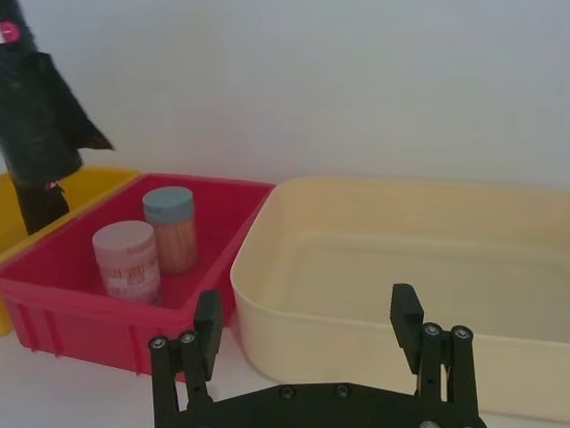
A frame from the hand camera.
Operator: Quick one: depth of the point at <539, 78> (mm)?
Robot: around 433 millimeters
Operator: The point at <29, 416> — depth (mm)?
Robot: around 288 millimeters
Operator: How much is the distance from the point at <144, 375> to the point at <29, 416> (mm)?
Robot: around 79 millimeters
